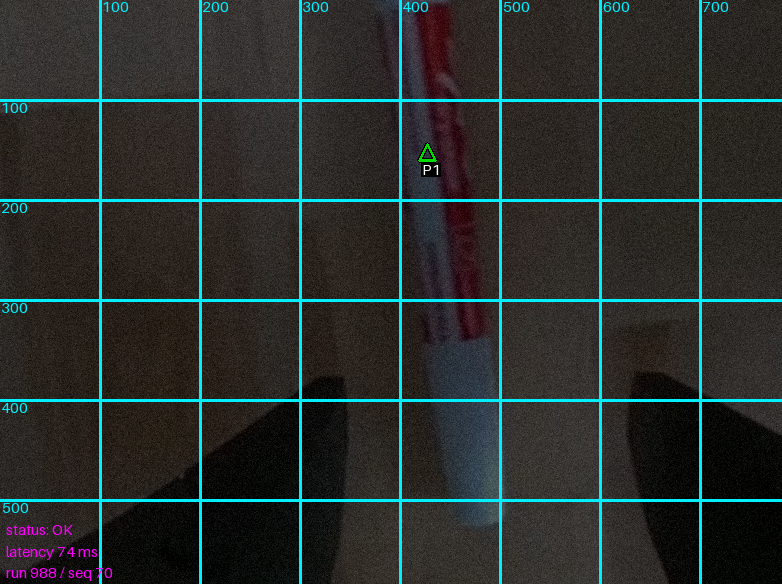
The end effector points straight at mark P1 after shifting 1.0 centimetres left and 3.2 centimetres up.
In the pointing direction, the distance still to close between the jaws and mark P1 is 1.6 centimetres.
